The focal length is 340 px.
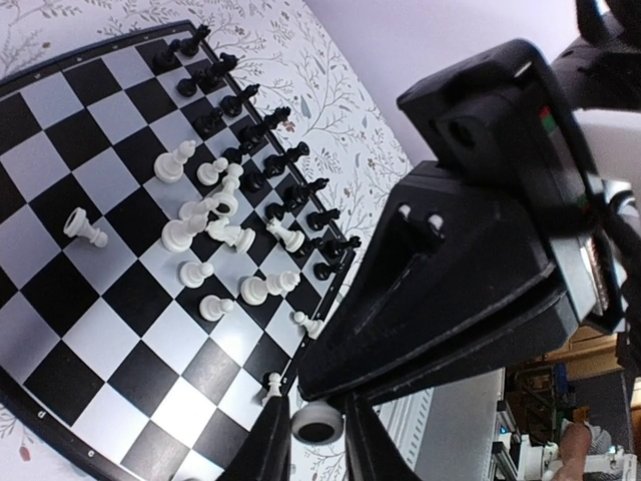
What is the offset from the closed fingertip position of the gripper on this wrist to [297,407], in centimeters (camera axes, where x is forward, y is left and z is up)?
(14.8, 1.5, -8.1)

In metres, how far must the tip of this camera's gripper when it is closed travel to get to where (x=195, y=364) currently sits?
0.117

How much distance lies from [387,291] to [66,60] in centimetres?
23.0

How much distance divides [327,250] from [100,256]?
196 millimetres

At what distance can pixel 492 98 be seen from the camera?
0.201ft

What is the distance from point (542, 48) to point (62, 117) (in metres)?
0.639

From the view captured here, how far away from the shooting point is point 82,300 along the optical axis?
0.143m

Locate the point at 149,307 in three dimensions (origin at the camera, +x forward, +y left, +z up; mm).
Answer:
(171, 93, -39)

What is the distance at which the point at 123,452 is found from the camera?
13.2cm

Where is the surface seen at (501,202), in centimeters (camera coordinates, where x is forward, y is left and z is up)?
(6.6, -4.0, 0.7)

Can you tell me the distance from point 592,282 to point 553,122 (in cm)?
4.9

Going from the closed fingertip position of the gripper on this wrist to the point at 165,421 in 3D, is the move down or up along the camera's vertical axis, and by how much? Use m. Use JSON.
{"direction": "down", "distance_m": 0.050}

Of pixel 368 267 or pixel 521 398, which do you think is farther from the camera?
pixel 521 398

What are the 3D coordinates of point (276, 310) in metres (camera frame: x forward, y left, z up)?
(0.243, 0.029, -0.054)

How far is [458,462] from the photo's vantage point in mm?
445

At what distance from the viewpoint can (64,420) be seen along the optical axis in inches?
4.56

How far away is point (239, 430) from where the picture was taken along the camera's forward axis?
18.8 cm

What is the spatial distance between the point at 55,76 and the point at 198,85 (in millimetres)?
114

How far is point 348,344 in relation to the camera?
9.1 cm

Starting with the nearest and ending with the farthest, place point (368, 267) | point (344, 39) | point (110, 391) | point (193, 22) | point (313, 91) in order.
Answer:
1. point (368, 267)
2. point (110, 391)
3. point (193, 22)
4. point (313, 91)
5. point (344, 39)

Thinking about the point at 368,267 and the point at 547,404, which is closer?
the point at 368,267

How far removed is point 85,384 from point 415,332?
15.6cm

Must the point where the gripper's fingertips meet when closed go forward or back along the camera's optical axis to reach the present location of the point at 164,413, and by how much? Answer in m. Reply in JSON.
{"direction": "forward", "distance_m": 0.064}

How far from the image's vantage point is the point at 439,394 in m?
0.439

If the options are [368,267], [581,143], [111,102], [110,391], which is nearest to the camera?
[581,143]

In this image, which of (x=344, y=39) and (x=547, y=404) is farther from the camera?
(x=547, y=404)

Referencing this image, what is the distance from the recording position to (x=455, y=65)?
0.270ft
